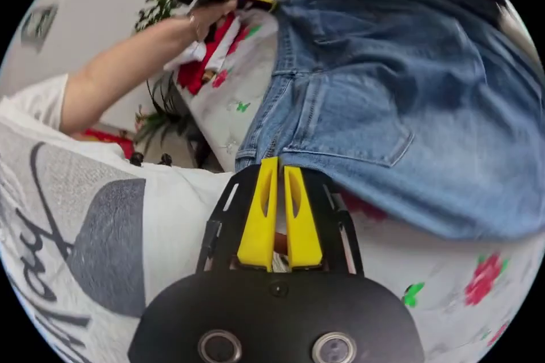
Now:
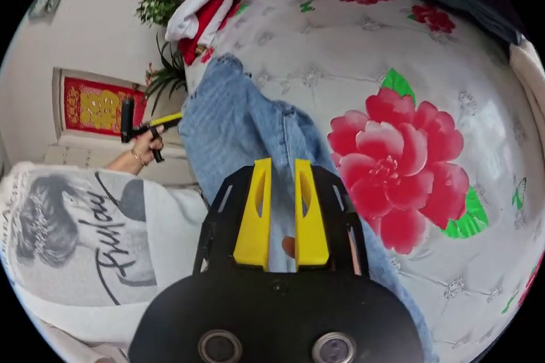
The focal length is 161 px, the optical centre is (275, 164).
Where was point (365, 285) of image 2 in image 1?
on the gripper
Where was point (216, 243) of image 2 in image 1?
on the gripper
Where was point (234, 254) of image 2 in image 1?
on the gripper
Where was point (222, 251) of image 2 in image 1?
on the gripper
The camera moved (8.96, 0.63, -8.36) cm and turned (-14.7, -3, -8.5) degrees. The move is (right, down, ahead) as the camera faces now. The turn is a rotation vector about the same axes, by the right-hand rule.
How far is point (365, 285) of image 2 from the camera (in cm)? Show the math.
In image 1: it moves with the camera, so can't triangulate
Estimated depth ≈ 4.2 cm
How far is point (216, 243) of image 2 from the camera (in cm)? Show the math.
In image 1: it moves with the camera, so can't triangulate
Estimated depth ≈ 6.4 cm
